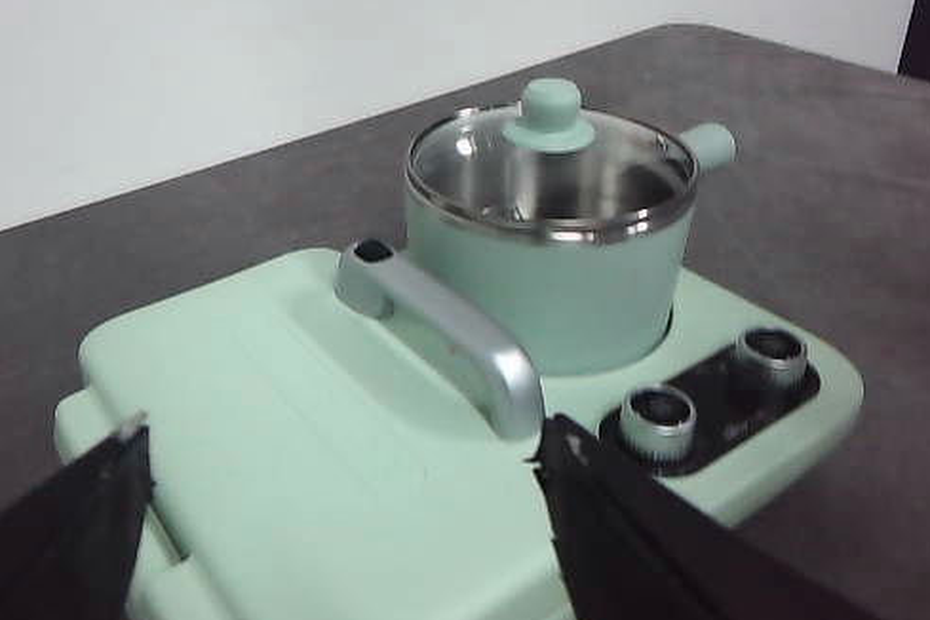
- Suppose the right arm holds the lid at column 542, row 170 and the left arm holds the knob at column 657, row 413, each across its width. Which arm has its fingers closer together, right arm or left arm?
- Left arm.
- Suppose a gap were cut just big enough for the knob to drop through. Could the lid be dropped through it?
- No.
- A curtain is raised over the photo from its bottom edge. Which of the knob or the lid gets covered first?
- The knob.
